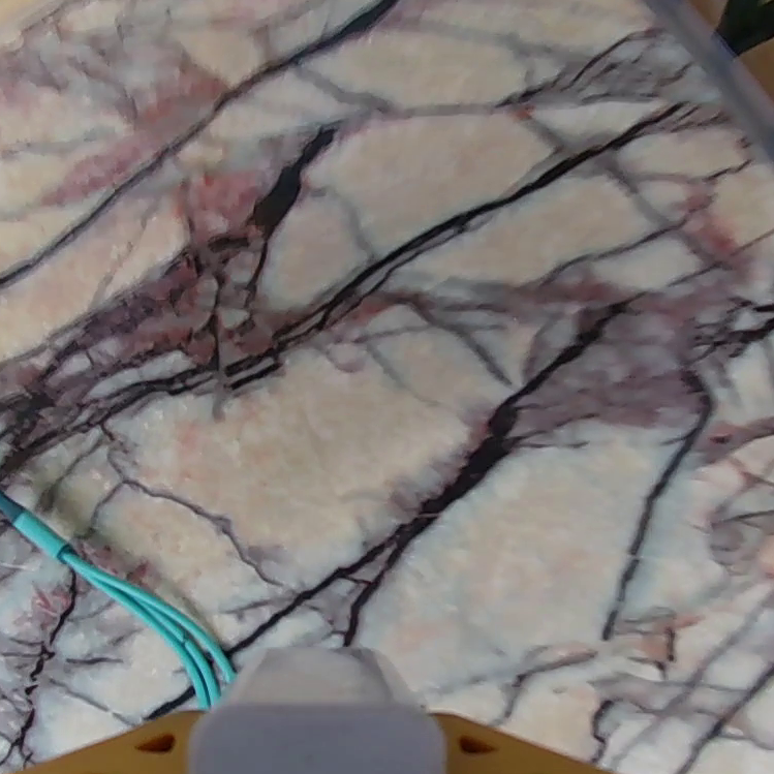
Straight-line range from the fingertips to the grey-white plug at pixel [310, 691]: 0.020 m.
